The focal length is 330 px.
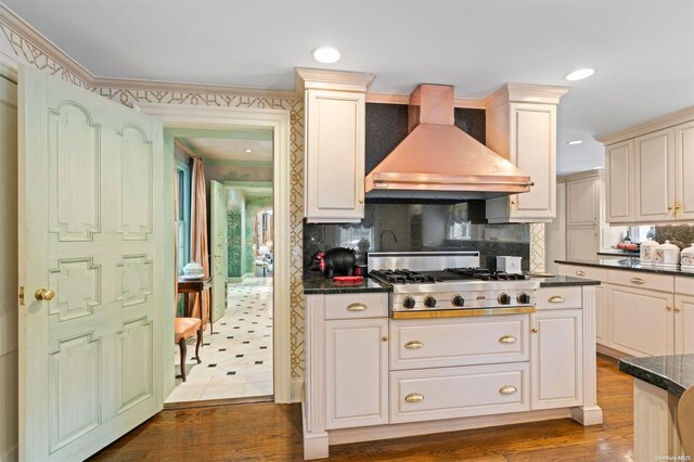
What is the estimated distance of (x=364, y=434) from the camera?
205 cm

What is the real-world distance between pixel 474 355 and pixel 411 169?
1260 mm

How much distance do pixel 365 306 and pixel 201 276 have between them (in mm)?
2738

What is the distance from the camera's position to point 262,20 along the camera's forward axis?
1.73 metres

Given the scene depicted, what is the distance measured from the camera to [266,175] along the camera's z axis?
5824 millimetres

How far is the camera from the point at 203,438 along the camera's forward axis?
2117mm

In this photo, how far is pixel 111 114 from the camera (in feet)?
6.66

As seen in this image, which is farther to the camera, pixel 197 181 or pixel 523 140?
pixel 197 181

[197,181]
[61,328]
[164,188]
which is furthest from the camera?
[197,181]

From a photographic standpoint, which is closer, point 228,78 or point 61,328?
point 61,328

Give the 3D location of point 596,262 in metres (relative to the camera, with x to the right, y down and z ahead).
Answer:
(2.79, 0.36, 3.68)

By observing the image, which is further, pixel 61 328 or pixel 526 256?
pixel 526 256

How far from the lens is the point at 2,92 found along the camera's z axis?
172 centimetres

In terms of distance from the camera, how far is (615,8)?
163cm

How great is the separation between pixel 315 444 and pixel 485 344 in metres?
1.20

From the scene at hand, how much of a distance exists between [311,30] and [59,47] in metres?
1.58

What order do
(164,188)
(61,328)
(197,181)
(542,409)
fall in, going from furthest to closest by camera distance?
(197,181)
(164,188)
(542,409)
(61,328)

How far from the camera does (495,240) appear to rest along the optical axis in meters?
2.86

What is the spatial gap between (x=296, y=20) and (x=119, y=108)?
1265 mm

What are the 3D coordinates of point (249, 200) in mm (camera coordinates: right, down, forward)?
(-2777, -884, 9453)

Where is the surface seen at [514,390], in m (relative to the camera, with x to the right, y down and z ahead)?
(1.09, 1.04, 2.15)

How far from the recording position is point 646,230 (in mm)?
5316

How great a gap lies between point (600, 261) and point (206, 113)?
4.36 m
